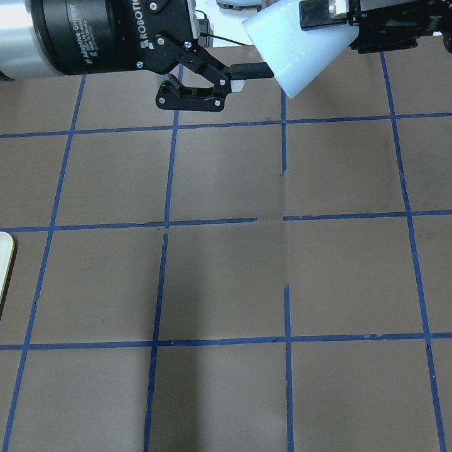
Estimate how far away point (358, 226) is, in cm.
86.7
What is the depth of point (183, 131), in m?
0.988
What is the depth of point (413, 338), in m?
0.774
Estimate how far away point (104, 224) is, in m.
0.901
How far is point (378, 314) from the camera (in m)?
0.795
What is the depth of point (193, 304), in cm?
82.5
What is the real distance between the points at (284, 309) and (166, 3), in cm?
58.3
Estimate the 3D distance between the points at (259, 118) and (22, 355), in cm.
66.6
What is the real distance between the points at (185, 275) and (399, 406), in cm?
44.8
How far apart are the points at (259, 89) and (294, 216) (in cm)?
34.1
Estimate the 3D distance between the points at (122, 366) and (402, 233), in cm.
57.6
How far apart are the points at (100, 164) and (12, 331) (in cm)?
37.6
